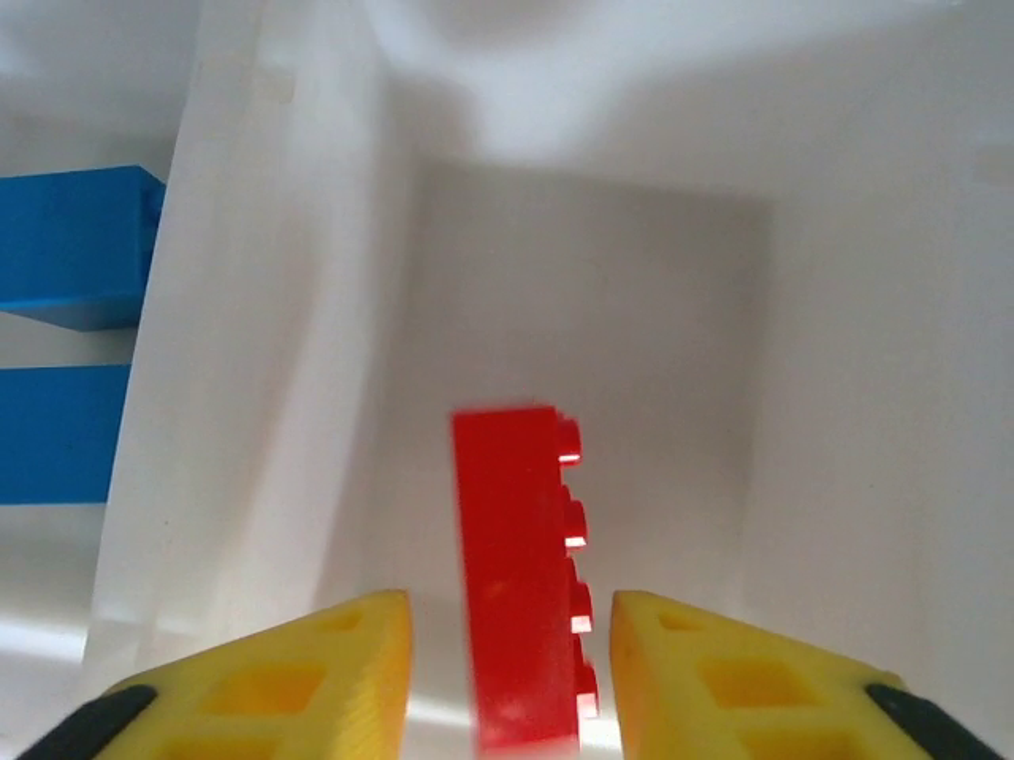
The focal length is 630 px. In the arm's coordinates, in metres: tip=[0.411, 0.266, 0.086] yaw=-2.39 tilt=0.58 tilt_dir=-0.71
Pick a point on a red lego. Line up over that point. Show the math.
Red lego: pixel (515, 572)
Going straight down, the gripper lands at: (511, 621)
Gap right in the picture ≈ 0.001 m
Gap up in the picture ≈ 0.007 m
Picture right, in the arm's axes = (cos(yaw), sin(yaw)) = (cos(-2.39), sin(-2.39)) = (-0.731, -0.683)
Picture up, in the arm's axes = (-sin(yaw), cos(yaw)) = (0.683, -0.731)
Move = gap right · picture right + gap up · picture up = 0.001 · (-0.731, -0.683) + 0.007 · (0.683, -0.731) = (0.004, -0.006) m
Target = tip + move = (0.411, 0.266) + (0.004, -0.006) = (0.415, 0.260) m
Distance to move = √(0.004² + (-0.006)²) = 0.007 m
Already lined up (within 0.02 m)? 0.007 < 0.02, so yes
